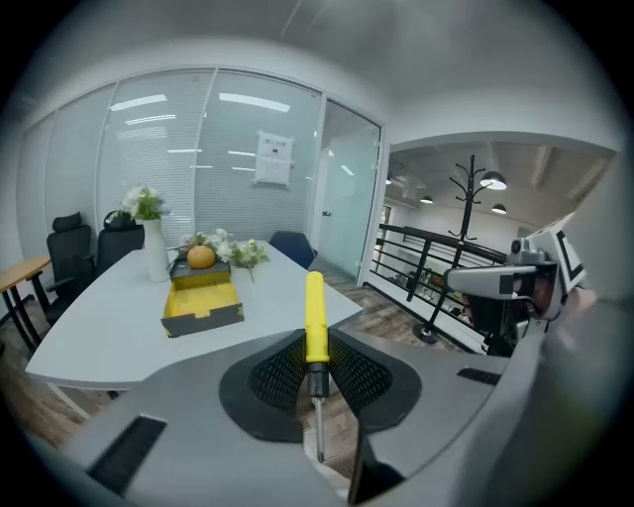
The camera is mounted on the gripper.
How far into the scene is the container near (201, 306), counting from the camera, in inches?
about 13.9 in
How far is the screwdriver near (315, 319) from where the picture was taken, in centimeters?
about 11.6 cm
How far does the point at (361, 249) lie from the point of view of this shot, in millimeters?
about 2169 mm
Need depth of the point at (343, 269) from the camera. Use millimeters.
about 2479 mm
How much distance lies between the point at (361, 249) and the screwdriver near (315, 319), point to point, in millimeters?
about 2159 mm
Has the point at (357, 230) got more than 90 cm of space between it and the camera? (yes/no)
yes
